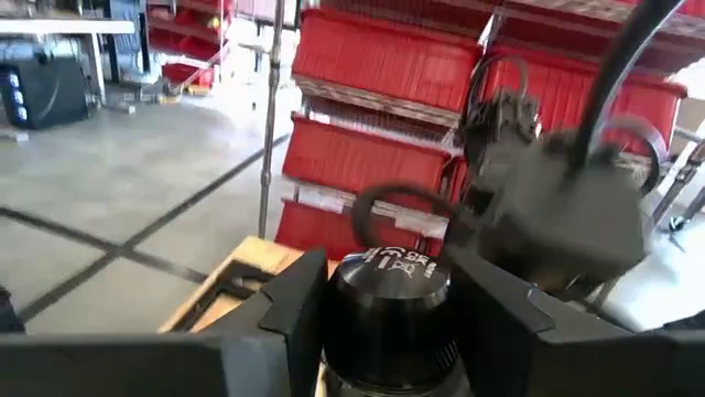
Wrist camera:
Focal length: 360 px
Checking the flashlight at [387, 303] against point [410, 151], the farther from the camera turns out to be point [410, 151].
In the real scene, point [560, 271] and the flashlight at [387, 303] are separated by 115 millimeters, point to point.
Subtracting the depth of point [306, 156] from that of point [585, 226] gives -956 millimeters.
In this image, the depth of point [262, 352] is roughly 51 millimeters.
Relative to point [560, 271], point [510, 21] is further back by 675 millimeters.
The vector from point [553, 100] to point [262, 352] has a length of 1009 millimeters.
